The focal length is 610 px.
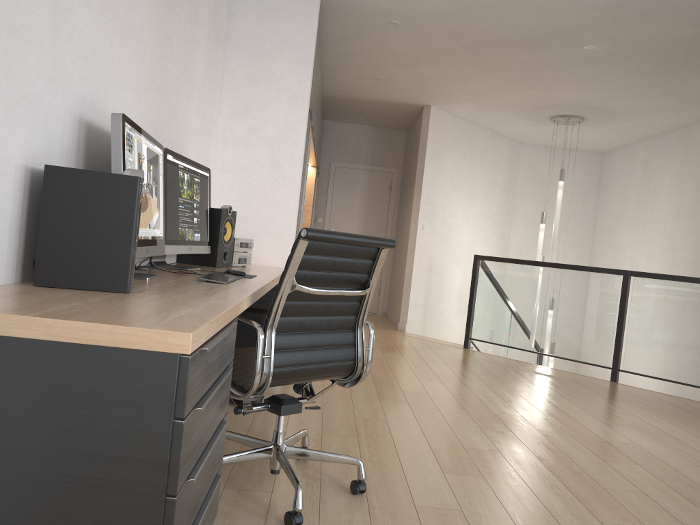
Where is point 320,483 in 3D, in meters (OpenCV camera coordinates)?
(-0.12, 0.88, 2.40)

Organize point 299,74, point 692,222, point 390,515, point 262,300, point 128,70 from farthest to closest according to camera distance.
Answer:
1. point 692,222
2. point 299,74
3. point 262,300
4. point 128,70
5. point 390,515

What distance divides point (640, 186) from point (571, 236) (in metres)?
1.39

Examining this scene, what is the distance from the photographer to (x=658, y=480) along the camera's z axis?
2884 mm

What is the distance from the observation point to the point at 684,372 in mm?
5036

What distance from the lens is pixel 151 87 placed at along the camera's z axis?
104 inches

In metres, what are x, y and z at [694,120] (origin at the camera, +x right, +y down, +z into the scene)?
(3.72, -1.53, 6.55)

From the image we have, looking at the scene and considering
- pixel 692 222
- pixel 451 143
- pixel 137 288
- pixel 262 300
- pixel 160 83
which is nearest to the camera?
pixel 137 288

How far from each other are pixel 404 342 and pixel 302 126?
9.78ft

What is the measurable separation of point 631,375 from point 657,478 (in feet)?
16.1

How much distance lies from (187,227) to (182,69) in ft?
2.77

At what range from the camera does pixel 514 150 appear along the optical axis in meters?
8.69

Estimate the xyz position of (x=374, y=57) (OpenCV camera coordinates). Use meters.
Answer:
(0.22, -1.89, 5.58)

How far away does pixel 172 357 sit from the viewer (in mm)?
1163

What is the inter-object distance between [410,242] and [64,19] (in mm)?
5713

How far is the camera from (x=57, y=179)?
162cm

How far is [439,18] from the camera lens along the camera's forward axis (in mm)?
4506

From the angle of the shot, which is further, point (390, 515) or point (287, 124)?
point (287, 124)

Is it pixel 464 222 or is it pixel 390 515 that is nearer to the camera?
pixel 390 515

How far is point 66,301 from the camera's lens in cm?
141

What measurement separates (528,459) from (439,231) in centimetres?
476

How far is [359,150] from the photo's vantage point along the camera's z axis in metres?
8.73

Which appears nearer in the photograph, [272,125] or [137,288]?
[137,288]
